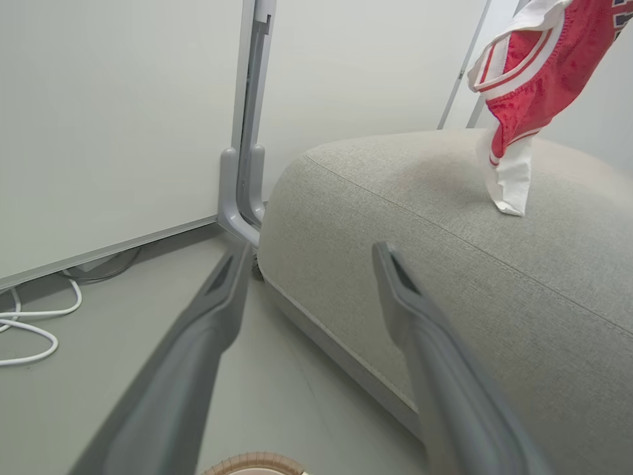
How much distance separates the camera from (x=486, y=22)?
115.1cm

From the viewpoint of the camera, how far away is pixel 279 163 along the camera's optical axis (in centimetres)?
82.4

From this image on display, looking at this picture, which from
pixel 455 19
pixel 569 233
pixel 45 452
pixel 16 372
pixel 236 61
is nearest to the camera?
pixel 569 233

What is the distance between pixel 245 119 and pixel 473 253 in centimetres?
54.9

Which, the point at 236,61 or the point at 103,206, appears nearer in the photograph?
the point at 103,206

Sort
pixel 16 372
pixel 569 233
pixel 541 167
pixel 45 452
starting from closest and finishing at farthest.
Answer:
1. pixel 569 233
2. pixel 45 452
3. pixel 16 372
4. pixel 541 167

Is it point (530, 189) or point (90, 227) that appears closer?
point (530, 189)

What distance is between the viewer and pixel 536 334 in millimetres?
283

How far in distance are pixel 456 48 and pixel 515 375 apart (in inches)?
49.00

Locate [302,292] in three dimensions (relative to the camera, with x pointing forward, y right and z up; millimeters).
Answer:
(485, -20, -83)

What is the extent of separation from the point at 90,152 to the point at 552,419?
67.1 cm

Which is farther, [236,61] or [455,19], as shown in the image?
[455,19]

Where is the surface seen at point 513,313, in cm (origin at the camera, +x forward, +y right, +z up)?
(29.4, 18.4, -7.1)

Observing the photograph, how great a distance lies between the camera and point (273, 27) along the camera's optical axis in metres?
0.61

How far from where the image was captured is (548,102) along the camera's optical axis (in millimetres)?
297

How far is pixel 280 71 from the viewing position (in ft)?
2.22

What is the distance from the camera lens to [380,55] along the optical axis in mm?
874

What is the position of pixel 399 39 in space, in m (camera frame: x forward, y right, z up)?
(0.897, 0.240, 0.571)

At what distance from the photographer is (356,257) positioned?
0.40 meters

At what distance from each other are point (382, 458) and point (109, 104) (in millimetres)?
655

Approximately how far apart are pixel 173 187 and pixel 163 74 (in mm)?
209

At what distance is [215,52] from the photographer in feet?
1.83

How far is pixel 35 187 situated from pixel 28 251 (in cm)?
10.9
